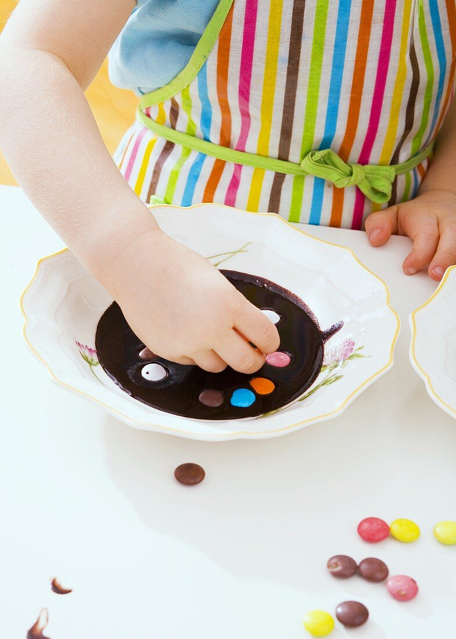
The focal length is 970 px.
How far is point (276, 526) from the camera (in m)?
0.45
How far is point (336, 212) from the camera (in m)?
0.68
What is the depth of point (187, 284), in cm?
48.8
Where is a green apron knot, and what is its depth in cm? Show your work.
Position in the image: (351, 174)
Edges: (303, 159), (391, 187)
Span in the image = sqrt((391 - 303)^2 + (187 - 159)^2) = 92 px
Physical span: about 6.3 cm
Depth = focal length * physical span / span in the image = 970 * 6.3 / 92 = 66.4 cm
